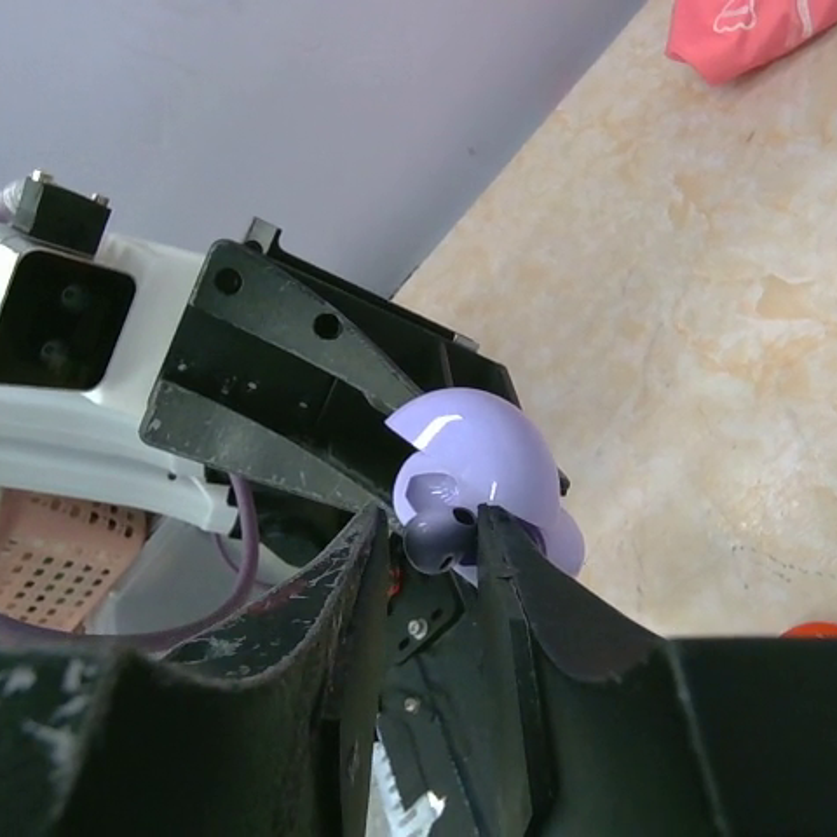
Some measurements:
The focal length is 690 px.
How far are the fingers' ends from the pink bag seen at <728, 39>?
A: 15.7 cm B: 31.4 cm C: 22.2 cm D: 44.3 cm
D: 44.3 cm
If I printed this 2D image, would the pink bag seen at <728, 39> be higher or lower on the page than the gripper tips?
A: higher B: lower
A: higher
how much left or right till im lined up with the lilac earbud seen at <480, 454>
Right: 0.9 cm
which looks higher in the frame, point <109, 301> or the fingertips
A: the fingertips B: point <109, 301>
B: point <109, 301>
